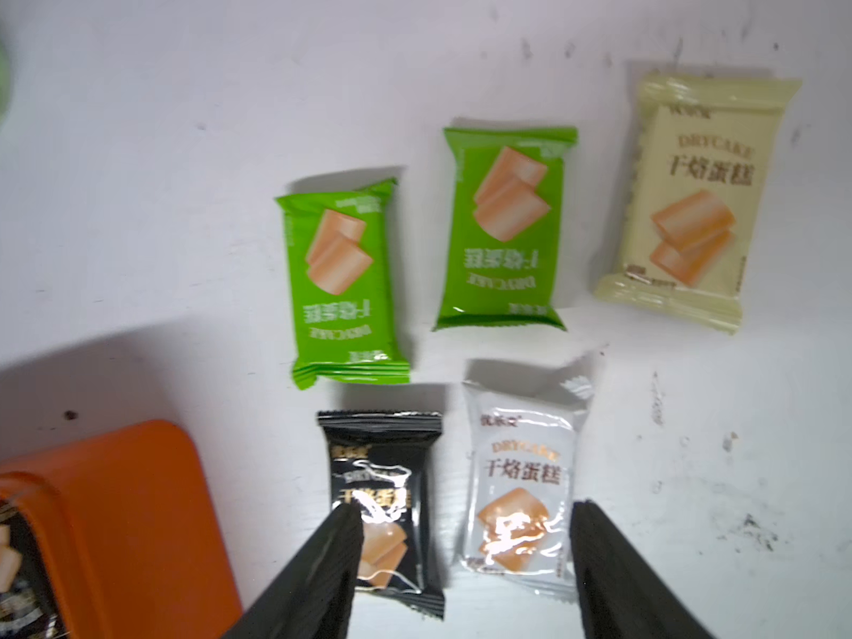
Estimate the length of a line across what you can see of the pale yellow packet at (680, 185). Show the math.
Actual span ≈ 4.5 cm
Edges: (635, 174), (758, 205)
Apparent span = √((758 − 635)² + (205 − 174)²) = 127 px
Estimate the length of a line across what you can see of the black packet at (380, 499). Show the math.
Actual span ≈ 7.7 cm
Edges: (379, 411), (382, 596)
Apparent span = √((382 − 379)² + (596 − 411)²) = 185 px
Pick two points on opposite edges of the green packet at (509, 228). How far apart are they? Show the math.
Actual span ≈ 4.2 cm
Edges: (452, 225), (559, 231)
Apparent span = √((559 − 452)² + (231 − 225)²) = 107 px
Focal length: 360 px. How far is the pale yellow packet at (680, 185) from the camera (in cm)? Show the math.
Depth = focal length × actual span / apparent span = 360 × 4.5 / 127 = 12.8 cm
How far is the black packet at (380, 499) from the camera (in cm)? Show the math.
Depth = focal length × actual span / apparent span = 360 × 7.7 / 185 = 15.0 cm
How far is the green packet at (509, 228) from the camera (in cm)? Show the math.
Depth = focal length × actual span / apparent span = 360 × 4.2 / 107 = 14.1 cm
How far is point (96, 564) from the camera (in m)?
0.129
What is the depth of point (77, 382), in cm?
18.1
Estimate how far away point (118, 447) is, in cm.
15.3
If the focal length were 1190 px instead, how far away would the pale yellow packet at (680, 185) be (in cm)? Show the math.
Depth = focal length × actual span / apparent span = 1190 × 4.5 / 127 = 42.2 cm
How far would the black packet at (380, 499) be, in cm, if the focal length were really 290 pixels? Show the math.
Depth = focal length × actual span / apparent span = 290 × 7.7 / 185 = 12.1 cm
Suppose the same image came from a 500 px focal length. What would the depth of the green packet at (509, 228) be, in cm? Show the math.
Depth = focal length × actual span / apparent span = 500 × 4.2 / 107 = 19.6 cm
